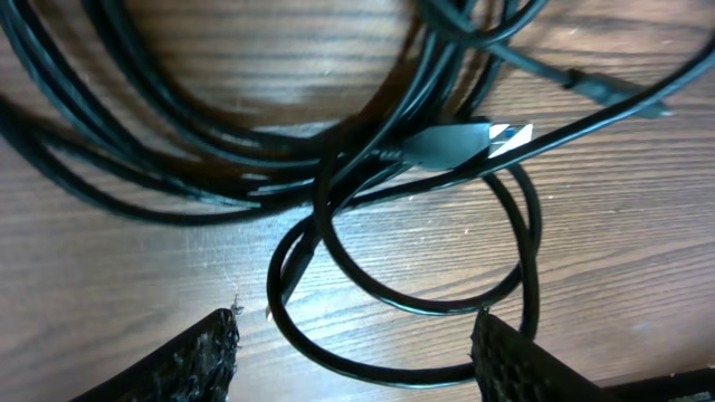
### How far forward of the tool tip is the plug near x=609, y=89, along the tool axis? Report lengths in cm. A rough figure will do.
7cm

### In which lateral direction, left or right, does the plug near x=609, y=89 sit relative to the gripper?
right

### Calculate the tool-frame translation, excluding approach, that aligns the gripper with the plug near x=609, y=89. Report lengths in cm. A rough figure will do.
right: 10cm and up: 5cm

